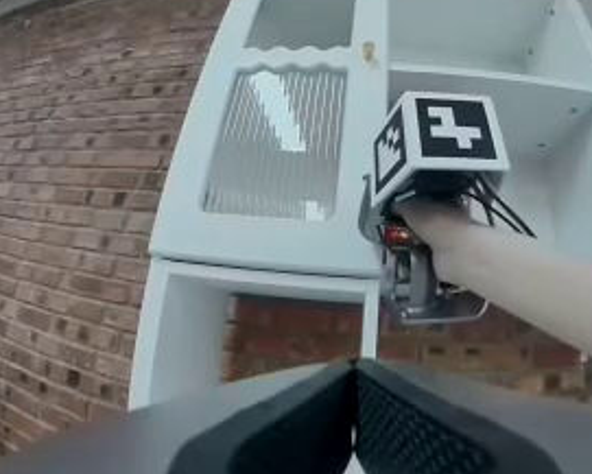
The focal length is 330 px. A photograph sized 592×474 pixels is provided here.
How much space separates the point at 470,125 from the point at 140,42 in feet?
4.078

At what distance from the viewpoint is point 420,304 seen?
245 millimetres

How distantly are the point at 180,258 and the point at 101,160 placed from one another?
681mm

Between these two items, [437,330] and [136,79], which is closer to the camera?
[437,330]

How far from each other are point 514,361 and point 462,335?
128 millimetres

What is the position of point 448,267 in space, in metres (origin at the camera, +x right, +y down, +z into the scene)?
(0.111, 0.024, 0.226)

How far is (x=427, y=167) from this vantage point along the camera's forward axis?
0.603 ft

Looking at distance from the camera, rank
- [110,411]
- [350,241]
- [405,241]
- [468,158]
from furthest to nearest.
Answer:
1. [110,411]
2. [350,241]
3. [405,241]
4. [468,158]

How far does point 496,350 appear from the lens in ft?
1.933

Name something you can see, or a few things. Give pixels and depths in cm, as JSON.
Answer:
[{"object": "cabinet", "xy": [282, 149], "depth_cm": 43.9}]

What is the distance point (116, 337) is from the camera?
2.456ft

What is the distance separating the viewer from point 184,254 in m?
0.418

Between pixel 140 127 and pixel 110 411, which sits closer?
pixel 110 411

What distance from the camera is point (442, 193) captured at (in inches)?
8.91

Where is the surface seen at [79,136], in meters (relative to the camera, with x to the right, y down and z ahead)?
(-0.699, -0.300, 0.950)

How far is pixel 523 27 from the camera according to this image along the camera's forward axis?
569 mm

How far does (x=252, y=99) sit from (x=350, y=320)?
45.8cm

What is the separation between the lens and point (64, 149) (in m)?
0.947
